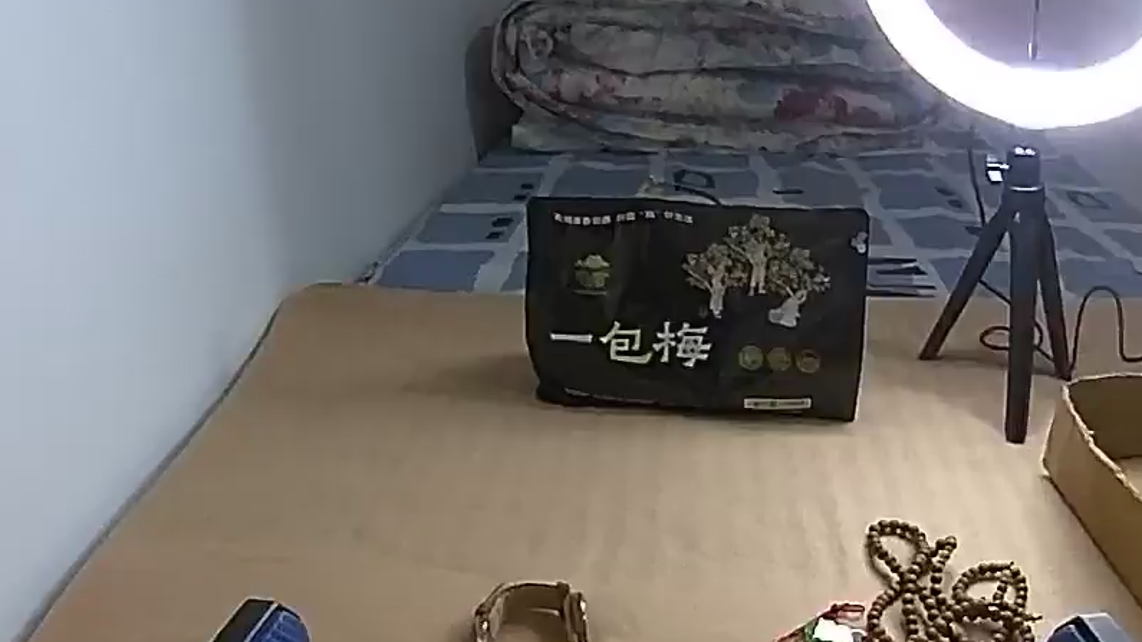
Q: Which has the larger depth value, the brown watch at (548, 608) or the black snack bag at (660, 303)? Return JSON.
A: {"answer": "black snack bag"}
Q: How wide must the gripper open to fit around the black snack bag at (660, 303), in centimeters? Return JSON.
A: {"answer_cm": 14.3}
Q: What is the real-world size of the black snack bag at (660, 303) at its longest, in centimeters? Return JSON.
A: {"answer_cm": 23.5}
Q: how far between the tripod at (1019, 219) and the black snack bag at (660, 303)
Measure in centimeters. Return JSON.
A: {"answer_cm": 26.5}
